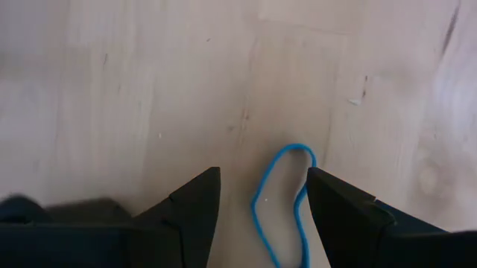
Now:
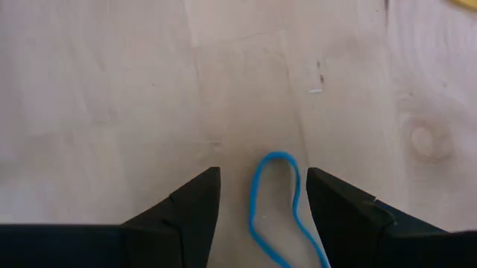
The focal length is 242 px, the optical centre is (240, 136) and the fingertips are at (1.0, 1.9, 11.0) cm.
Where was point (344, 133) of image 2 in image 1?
[366, 149]
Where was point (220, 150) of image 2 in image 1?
[248, 124]
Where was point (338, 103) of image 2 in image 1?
[370, 121]
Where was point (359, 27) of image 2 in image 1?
[414, 60]
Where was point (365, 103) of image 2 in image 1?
[393, 129]
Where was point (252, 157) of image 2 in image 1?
[275, 142]
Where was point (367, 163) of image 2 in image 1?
[375, 182]
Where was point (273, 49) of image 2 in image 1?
[331, 50]
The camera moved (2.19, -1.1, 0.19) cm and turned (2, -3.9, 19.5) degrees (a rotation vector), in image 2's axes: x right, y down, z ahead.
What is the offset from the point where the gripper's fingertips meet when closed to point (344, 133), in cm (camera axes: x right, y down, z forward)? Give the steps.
Match in image 1: (366, 149)
Lens distortion: small
With the camera's turn undone = (366, 149) rotated by (-2, 3.9, -19.5) degrees = (386, 111)
Parallax in x = 386 - 344 = 42 px
Pixels from centre = 386 - 240 = 146 px
Depth = (focal length * move right - pixels from centre * move ahead) / parallax = (242 * 2.19 - 146 * 0.19) / 42 = (529.98 - 27.74) / 42 = 502.24 / 42 = 12.0 cm
Right of the camera = (x - centre x) * depth / focal length = (344 - 240) * 12.0 / 242 = 5.2 cm
Down from the camera = (y - centre y) * depth / focal length = (133 - 136) * 12.0 / 242 = -0.1 cm
From the fingertips = (right, down, depth) - fingertips = (5.2, -0.1, 12.0) - (1.0, 1.9, 11.0) = (4.2, -2.0, 1.0) cm
Between the fingers? no
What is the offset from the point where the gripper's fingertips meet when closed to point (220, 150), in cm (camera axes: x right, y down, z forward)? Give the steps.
Match in image 1: (248, 124)
Lens distortion: small
With the camera's turn undone = (248, 124) rotated by (-2, 3.9, -19.5) degrees = (261, 127)
Parallax in x = 261 - 220 = 41 px
Pixels from centre = 261 - 240 = 21 px
Depth = (focal length * move right - pixels from centre * move ahead) / parallax = (242 * 2.19 - 21 * 0.19) / 41 = (529.98 - 3.99) / 41 = 525.99 / 41 = 12.8 cm
Right of the camera = (x - centre x) * depth / focal length = (220 - 240) * 12.8 / 242 = -1.1 cm
Down from the camera = (y - centre y) * depth / focal length = (150 - 136) * 12.8 / 242 = 0.7 cm
From the fingertips = (right, down, depth) - fingertips = (-1.1, 0.7, 12.8) - (1.0, 1.9, 11.0) = (-2.1, -1.2, 1.8) cm
Between the fingers? no
